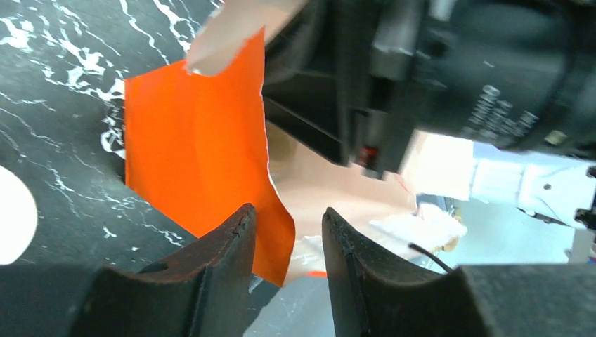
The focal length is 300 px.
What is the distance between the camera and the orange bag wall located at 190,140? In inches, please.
around 7.2 in
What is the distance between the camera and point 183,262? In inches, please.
around 2.9 in
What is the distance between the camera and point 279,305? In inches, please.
around 20.3 in
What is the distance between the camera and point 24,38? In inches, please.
around 10.1 in
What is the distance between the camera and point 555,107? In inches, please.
around 3.4 in
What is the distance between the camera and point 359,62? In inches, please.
around 3.4 in
